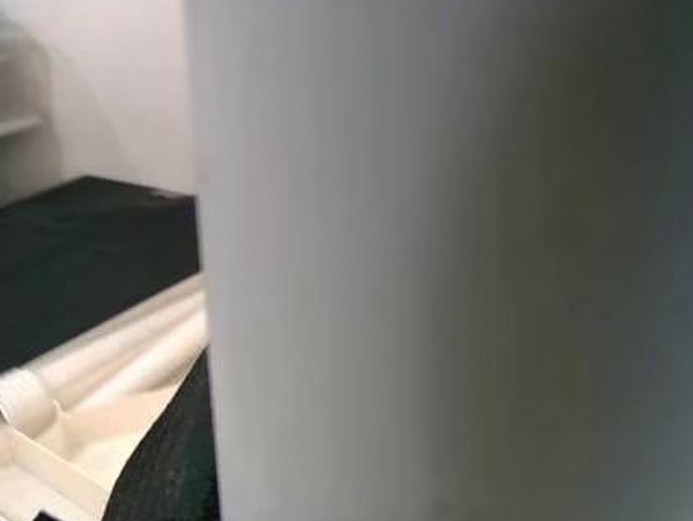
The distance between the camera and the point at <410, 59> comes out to 0.05m.
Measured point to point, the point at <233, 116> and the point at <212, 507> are 0.04m apart.
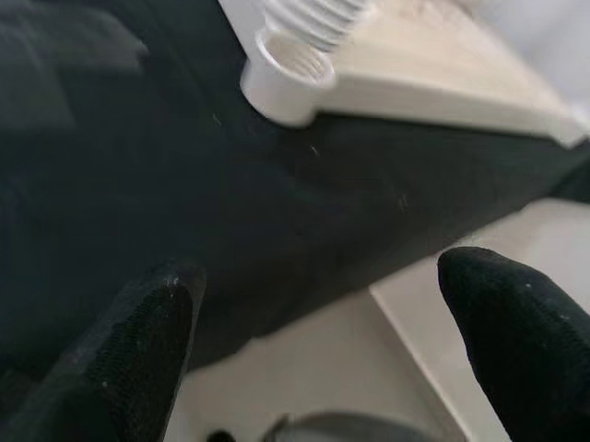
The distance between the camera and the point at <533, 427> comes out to 0.07m.
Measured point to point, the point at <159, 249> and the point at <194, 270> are 0.08m apart.
